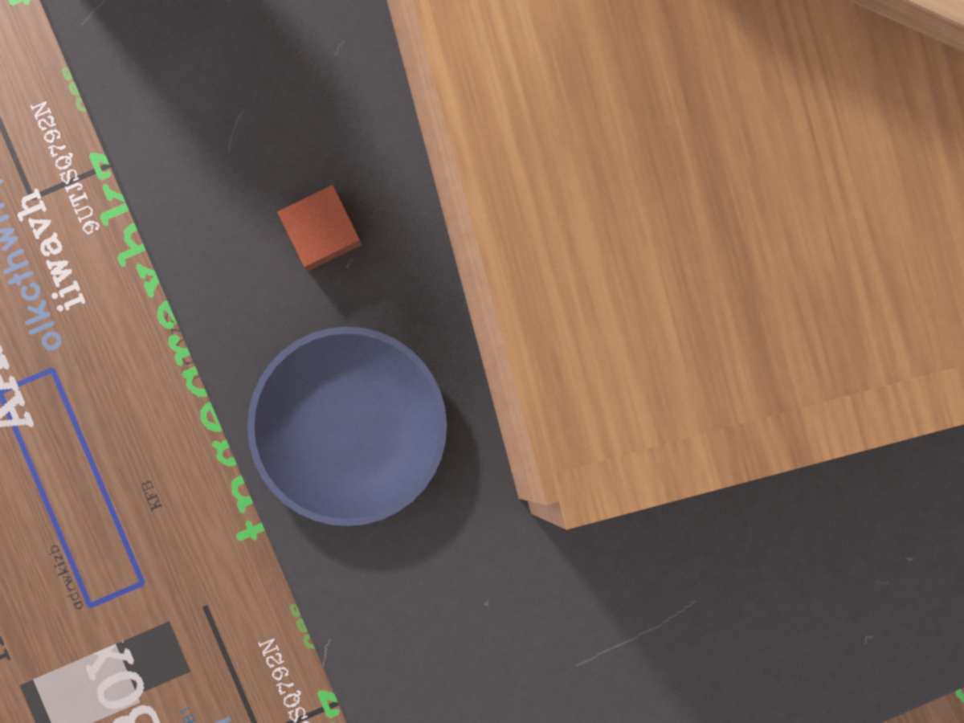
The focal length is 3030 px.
> Which is nearer to us in this shot, the surface at x=236, y=498 or the surface at x=304, y=229?
The surface at x=304, y=229
> quick q: the bowl at x=346, y=426 under 2.2 m from the cam?
Yes
> Depth to the block at x=319, y=228, please.
1.30 m
> I'd like the distance from the camera to the surface at x=423, y=314.
1.33 m
> What's the range from the camera to the surface at x=381, y=462?
1.32 m
